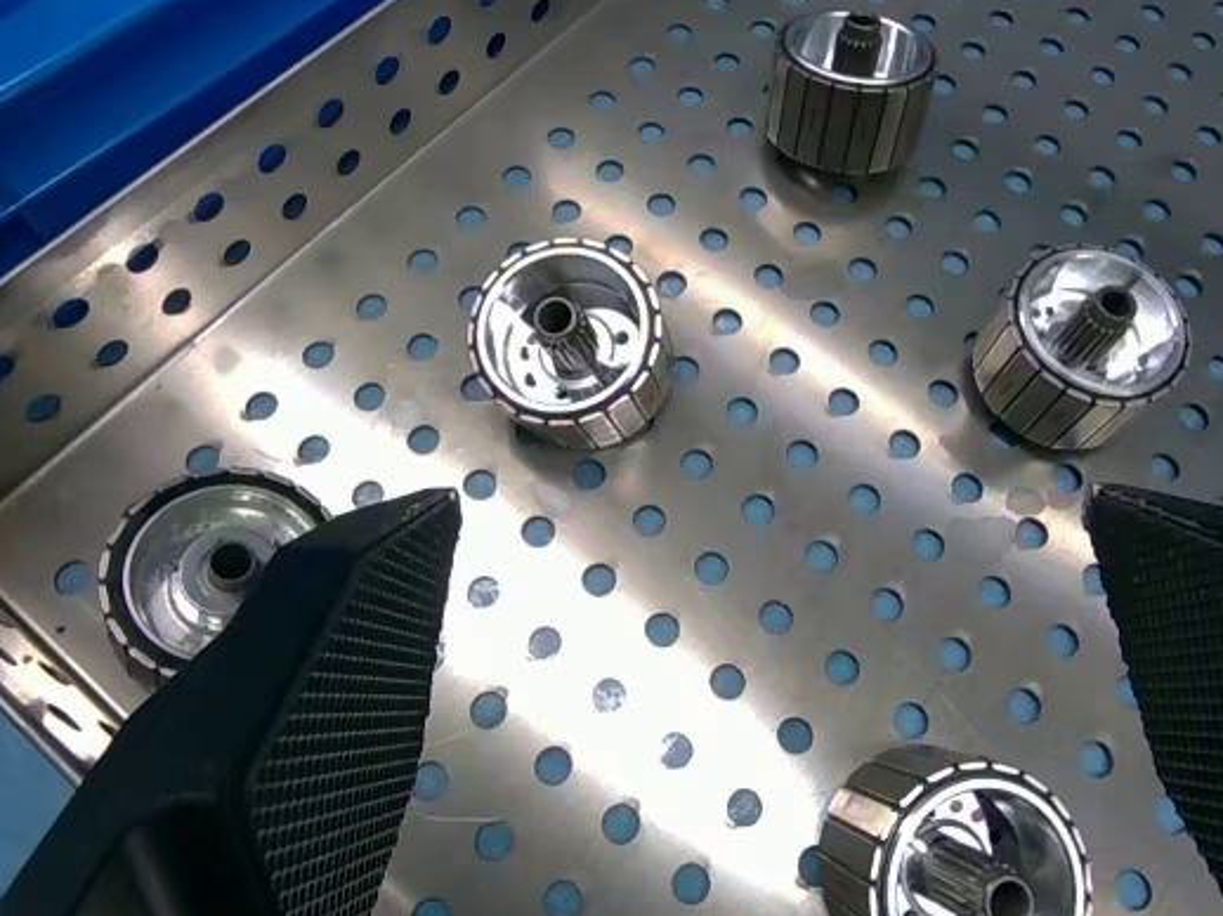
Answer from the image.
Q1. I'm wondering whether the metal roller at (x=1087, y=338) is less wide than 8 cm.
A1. yes

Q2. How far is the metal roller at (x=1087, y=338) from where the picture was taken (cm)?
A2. 18.7 cm

